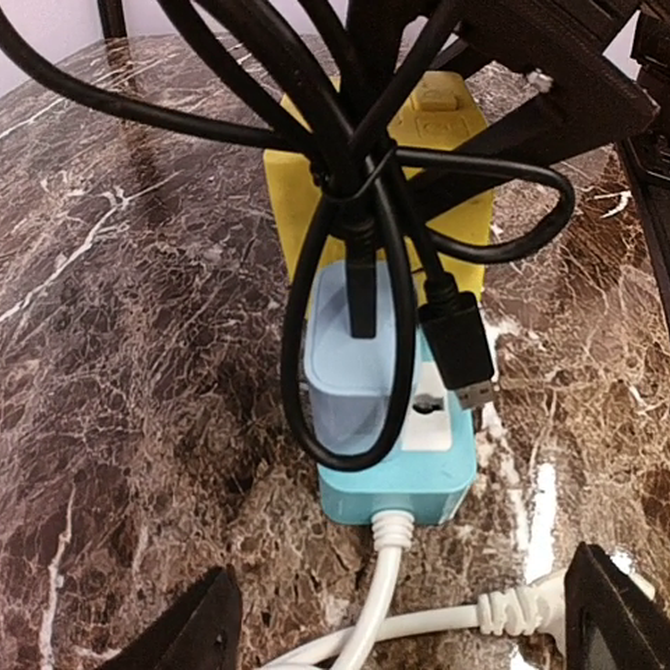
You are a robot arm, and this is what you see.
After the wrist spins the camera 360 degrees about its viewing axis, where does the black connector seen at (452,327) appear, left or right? Right
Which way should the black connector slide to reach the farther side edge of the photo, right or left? Left
